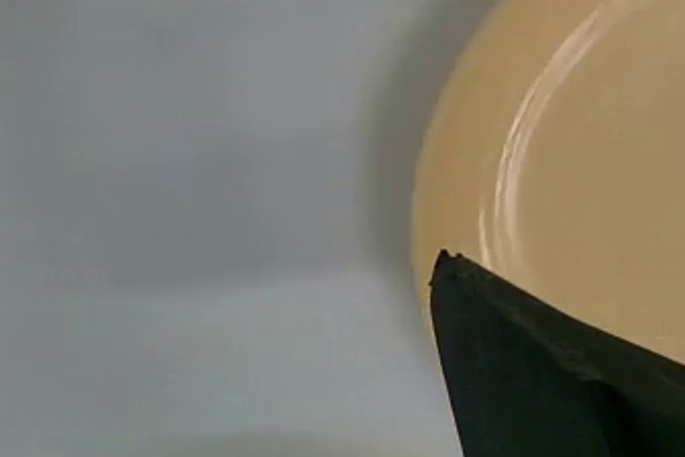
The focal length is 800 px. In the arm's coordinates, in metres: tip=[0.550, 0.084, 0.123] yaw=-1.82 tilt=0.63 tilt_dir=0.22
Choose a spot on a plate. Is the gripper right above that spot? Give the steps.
Plate: at (649, 147)
Spot straight below the gripper: (316, 132)
Error right in the picture ~ 0.091 m
Error up in the picture ~ 0.003 m
Picture right, in the arm's axes = (cos(yaw), sin(yaw)) = (cos(-1.82), sin(-1.82)) = (-0.247, -0.969)
Picture up, in the arm's axes = (-sin(yaw), cos(yaw)) = (0.969, -0.247)
Move = error right * picture right + error up * picture up = 0.091 * (-0.247, -0.969) + 0.003 * (0.969, -0.247) = (-0.020, -0.089) m
Goal = tip + move = (0.550, 0.084) + (-0.020, -0.089) = (0.530, -0.005) m
Distance to move = sqrt((-0.020)**2 + (-0.089)**2) = 0.091 m
Lined up (within 0.02 m)? 0.091 >= 0.02, so no
